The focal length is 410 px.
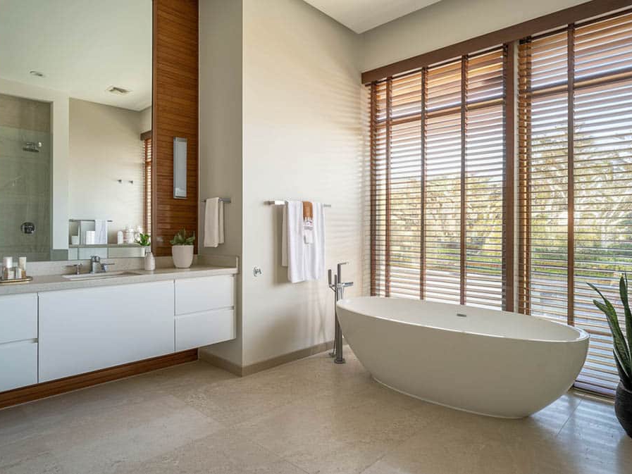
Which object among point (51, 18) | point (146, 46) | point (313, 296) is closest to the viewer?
point (51, 18)

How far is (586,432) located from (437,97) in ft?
9.01

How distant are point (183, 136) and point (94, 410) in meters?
2.18

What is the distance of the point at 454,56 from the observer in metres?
3.56

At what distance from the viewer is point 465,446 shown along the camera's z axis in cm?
220

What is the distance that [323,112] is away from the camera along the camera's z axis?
12.4 feet

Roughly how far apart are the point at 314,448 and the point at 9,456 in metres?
1.54

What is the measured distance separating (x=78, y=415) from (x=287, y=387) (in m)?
1.37

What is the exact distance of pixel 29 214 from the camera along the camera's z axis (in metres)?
2.55

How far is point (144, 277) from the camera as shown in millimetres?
2637

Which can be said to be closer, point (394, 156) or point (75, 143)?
point (75, 143)

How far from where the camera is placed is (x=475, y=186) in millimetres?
3477

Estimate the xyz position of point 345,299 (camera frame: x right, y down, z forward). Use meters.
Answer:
(0.25, 0.55, 3.56)

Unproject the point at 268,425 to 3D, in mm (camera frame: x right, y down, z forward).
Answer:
(-282, 1106, 2372)

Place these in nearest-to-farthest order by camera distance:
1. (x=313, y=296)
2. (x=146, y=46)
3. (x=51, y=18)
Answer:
(x=51, y=18), (x=146, y=46), (x=313, y=296)

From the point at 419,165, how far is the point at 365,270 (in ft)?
3.86

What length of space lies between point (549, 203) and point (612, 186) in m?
0.38

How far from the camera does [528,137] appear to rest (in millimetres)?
3246

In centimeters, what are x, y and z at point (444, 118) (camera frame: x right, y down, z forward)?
(113, -105, 369)

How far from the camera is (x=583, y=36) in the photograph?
3021 millimetres

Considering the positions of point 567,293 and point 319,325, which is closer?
point 567,293

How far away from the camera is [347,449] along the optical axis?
213cm
